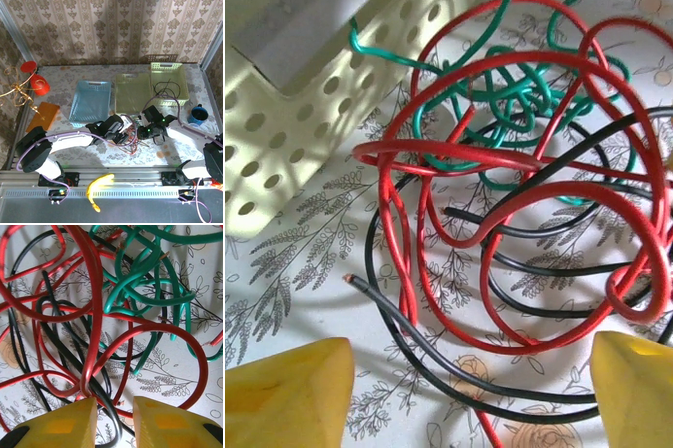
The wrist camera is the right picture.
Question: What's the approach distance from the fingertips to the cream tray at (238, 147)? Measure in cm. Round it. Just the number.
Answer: 6

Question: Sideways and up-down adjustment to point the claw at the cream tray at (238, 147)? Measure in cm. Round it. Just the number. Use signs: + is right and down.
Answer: -8, -4

